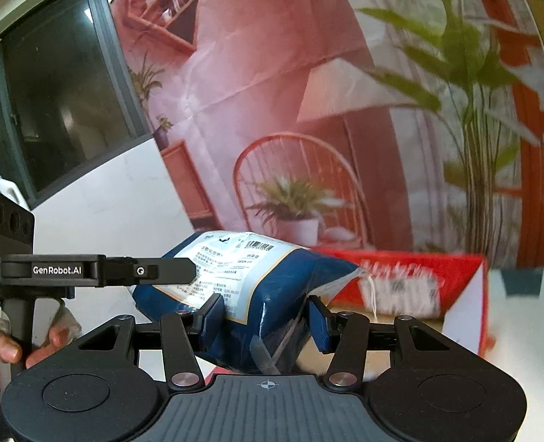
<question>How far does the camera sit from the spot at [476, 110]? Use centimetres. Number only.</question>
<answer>39.6</answer>
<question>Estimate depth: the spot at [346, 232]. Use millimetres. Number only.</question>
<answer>745</answer>
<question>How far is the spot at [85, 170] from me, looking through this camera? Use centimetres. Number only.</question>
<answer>114.7</answer>
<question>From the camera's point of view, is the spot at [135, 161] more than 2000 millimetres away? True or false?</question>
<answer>False.</answer>
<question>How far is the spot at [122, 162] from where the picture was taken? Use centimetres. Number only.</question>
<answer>118.0</answer>
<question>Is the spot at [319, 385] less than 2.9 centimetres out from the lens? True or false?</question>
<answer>False.</answer>
